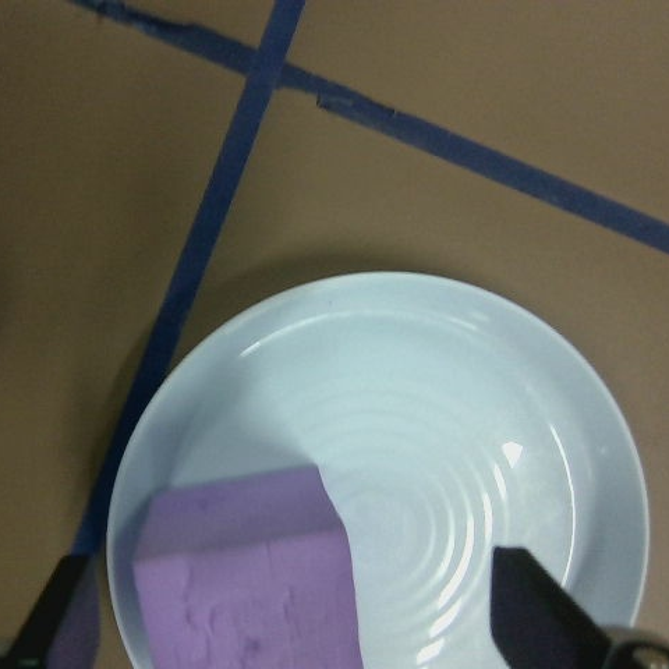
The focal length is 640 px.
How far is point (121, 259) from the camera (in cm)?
23.5
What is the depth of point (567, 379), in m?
0.23
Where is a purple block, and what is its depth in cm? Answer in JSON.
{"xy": [245, 570], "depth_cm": 18.3}
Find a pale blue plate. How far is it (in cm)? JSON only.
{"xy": [519, 363], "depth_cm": 23.7}
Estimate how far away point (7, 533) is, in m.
0.24
